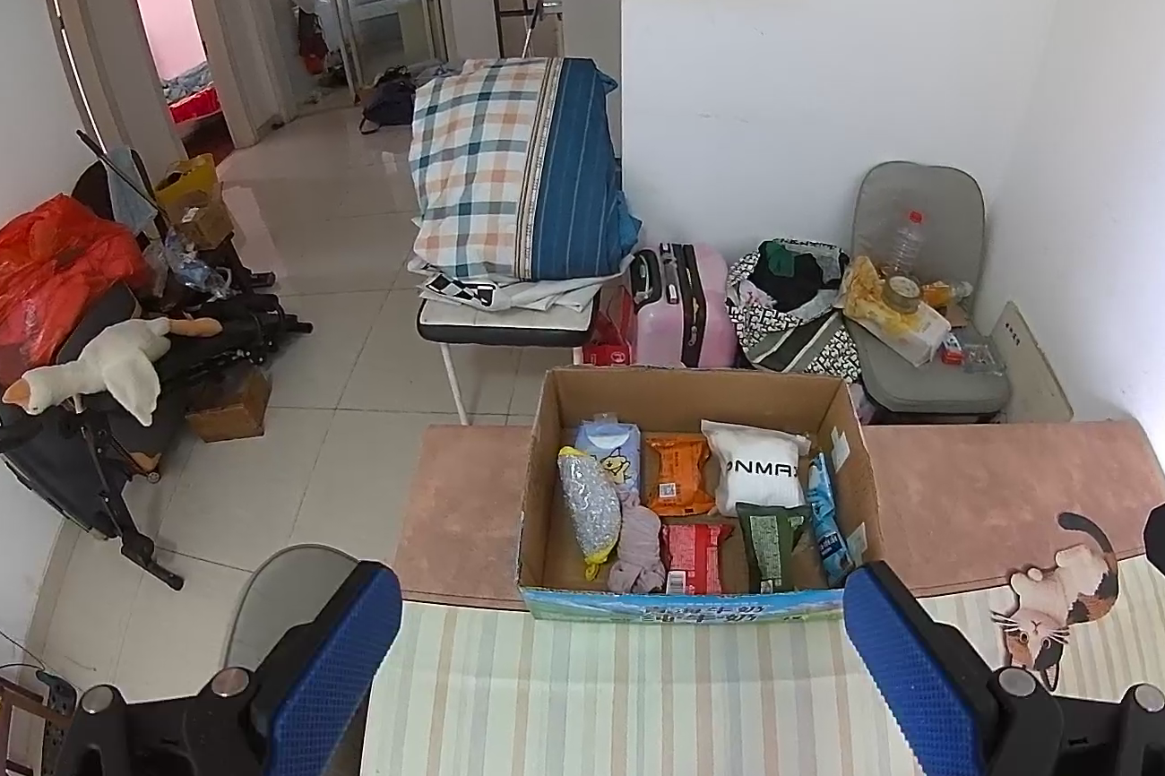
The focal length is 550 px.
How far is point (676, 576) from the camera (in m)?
0.537
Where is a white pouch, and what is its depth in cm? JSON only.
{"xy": [757, 461], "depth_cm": 58.6}
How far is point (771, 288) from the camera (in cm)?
131.3
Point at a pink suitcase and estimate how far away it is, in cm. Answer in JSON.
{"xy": [677, 282], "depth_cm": 125.0}
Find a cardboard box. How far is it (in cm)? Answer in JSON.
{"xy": [229, 408], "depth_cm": 151.9}
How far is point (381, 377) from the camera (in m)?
1.750
